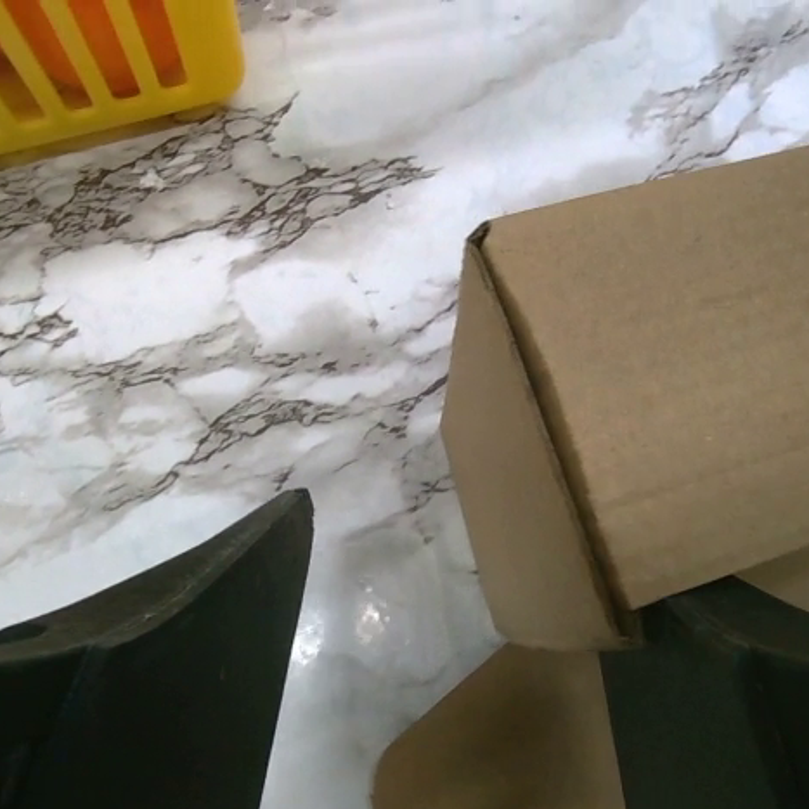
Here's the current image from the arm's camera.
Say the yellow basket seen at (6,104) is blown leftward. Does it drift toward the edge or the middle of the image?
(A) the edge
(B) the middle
A
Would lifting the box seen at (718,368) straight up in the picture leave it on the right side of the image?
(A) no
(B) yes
B
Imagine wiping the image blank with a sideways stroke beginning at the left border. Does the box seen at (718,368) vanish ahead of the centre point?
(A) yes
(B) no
B
